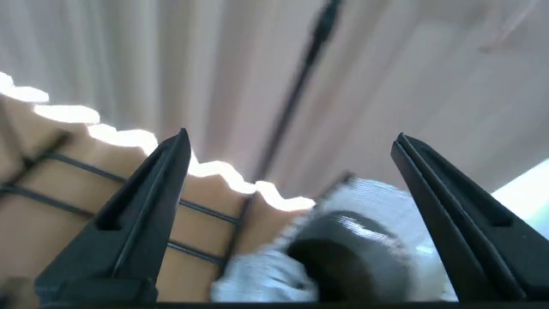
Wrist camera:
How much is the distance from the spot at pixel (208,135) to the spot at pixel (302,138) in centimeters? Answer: 35
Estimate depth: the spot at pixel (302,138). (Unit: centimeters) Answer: 97
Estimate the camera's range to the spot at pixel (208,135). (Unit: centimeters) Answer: 104
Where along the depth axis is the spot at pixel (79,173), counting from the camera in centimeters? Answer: 92
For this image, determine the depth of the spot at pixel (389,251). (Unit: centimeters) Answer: 82
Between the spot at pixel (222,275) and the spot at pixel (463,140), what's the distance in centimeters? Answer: 87
